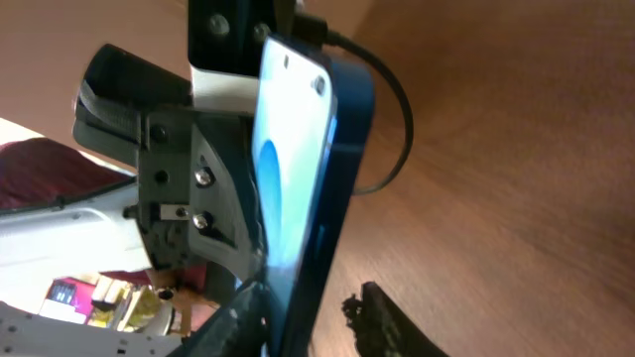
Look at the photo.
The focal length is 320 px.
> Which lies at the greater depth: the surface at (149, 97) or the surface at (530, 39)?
the surface at (530, 39)
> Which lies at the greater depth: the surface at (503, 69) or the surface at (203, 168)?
the surface at (503, 69)
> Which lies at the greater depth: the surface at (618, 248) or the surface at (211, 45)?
the surface at (618, 248)
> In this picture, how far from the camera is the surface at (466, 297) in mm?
about 297 millimeters
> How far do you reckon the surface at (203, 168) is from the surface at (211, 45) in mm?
about 57 millimeters
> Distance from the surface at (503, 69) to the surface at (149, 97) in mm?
about 371 millimeters
